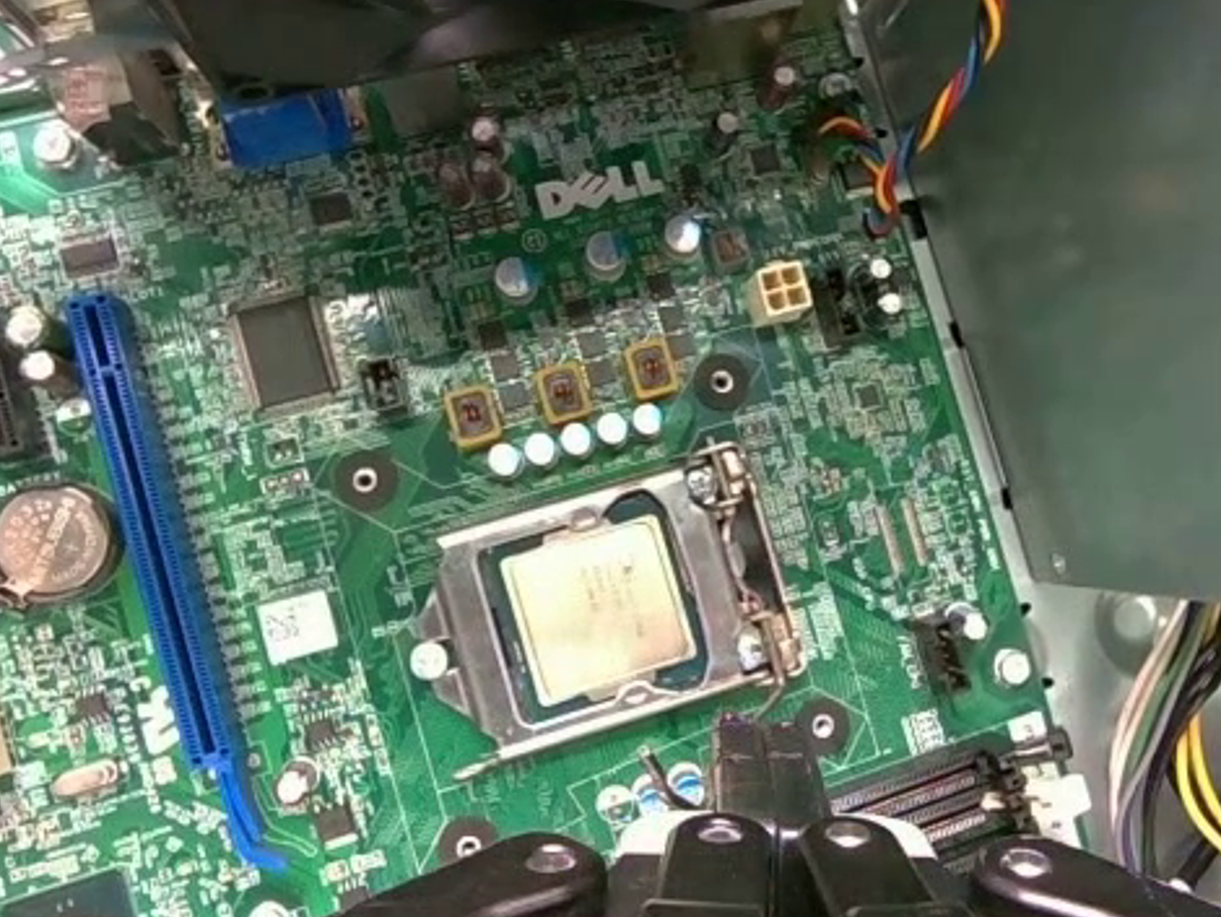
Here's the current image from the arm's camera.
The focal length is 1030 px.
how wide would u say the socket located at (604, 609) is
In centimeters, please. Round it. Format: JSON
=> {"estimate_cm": 5}
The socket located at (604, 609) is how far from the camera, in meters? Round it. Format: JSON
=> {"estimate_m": 0.20}
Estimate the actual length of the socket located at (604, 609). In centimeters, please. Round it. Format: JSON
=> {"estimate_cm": 7}
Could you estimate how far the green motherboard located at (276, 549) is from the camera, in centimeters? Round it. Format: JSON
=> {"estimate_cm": 20}
